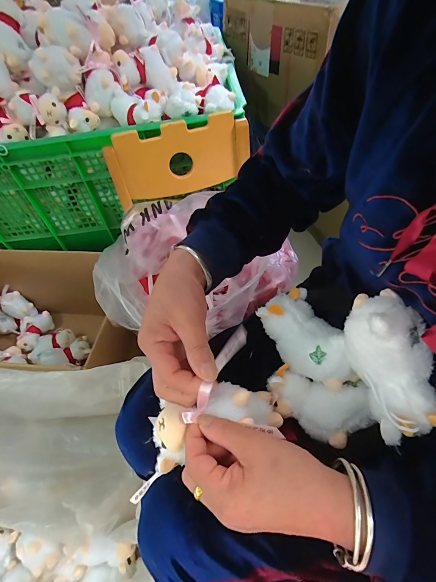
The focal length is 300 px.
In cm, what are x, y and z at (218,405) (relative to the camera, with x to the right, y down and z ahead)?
(0.1, 10.9, 29.0)

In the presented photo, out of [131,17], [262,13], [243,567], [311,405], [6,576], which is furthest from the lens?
[262,13]

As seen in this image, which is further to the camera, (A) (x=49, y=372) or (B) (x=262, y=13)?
(B) (x=262, y=13)

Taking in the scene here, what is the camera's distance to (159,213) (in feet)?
2.072

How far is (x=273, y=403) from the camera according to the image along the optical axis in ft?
1.080

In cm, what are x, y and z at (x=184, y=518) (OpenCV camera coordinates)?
(-2.9, 20.2, 26.9)

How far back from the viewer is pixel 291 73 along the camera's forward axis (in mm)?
802

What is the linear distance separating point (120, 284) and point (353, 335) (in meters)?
0.429

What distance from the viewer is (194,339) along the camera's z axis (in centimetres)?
27.8

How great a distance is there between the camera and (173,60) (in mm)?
650

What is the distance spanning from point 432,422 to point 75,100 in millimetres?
772

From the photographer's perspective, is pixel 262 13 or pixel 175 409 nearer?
pixel 175 409

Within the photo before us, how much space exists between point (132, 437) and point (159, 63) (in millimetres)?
717

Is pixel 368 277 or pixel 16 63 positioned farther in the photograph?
pixel 16 63

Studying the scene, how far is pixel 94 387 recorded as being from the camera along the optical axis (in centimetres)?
56.9

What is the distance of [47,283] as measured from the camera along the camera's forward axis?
0.872m

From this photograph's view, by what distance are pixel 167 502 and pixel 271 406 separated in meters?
0.137

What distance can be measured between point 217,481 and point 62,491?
1.792 ft

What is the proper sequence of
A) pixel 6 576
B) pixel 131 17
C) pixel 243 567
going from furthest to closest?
pixel 131 17
pixel 6 576
pixel 243 567

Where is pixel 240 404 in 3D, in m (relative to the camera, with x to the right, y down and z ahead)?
(0.022, 0.108, 0.291)

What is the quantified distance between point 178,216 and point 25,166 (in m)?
0.332

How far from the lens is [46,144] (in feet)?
1.959

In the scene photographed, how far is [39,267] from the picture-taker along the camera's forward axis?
81.7cm
